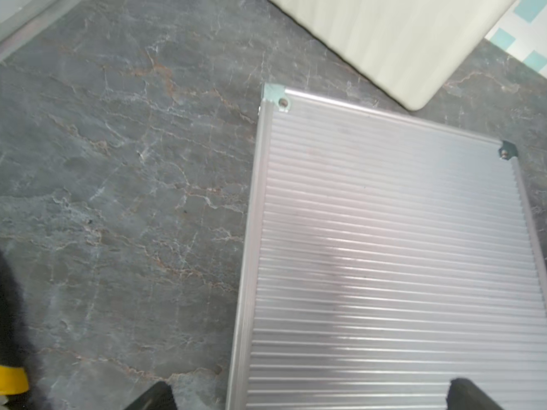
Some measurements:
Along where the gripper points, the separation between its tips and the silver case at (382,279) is 7.2 cm.
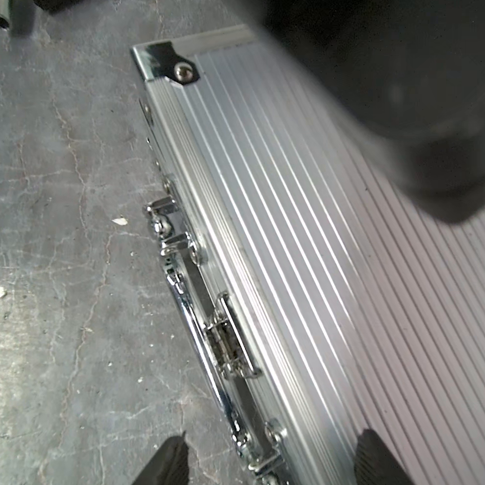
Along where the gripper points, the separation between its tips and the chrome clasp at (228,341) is 3.2 cm.
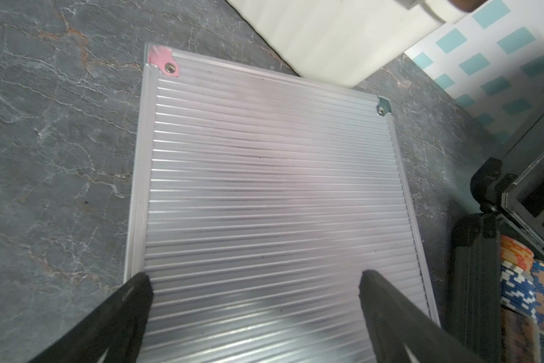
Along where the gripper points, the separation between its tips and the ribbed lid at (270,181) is 8.9 cm.
